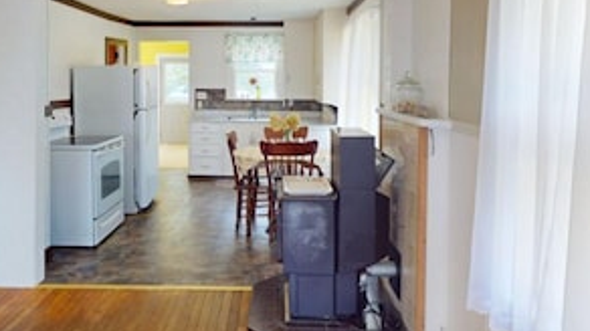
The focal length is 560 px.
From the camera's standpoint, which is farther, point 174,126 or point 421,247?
point 174,126

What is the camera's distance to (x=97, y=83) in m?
5.49

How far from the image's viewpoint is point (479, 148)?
229 centimetres

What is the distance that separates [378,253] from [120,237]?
2585 millimetres

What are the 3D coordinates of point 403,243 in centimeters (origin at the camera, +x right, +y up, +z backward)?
(60, -43, -335)

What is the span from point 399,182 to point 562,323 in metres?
1.78

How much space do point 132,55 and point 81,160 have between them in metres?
3.96

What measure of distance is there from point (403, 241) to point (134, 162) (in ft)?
11.0

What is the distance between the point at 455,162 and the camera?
110 inches

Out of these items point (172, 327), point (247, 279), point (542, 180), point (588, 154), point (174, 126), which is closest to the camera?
point (588, 154)

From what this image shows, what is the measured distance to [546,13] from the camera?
67.3 inches

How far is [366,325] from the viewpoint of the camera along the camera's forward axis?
3.36 metres

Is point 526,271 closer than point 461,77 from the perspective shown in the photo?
Yes

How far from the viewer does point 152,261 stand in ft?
14.6

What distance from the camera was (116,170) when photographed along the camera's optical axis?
17.1 feet

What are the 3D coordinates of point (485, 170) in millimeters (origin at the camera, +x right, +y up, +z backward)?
(712, -7, -2202)

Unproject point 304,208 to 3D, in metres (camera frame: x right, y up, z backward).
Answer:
(0.04, -0.23, -3.27)

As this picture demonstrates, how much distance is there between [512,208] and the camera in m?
2.07

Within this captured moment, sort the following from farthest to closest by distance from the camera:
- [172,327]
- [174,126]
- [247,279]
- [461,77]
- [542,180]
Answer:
[174,126], [247,279], [172,327], [461,77], [542,180]

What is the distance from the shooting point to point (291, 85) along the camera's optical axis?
8.30 meters

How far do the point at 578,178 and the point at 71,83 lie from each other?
507cm

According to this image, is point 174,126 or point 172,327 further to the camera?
point 174,126

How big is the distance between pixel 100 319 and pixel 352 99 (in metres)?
3.73
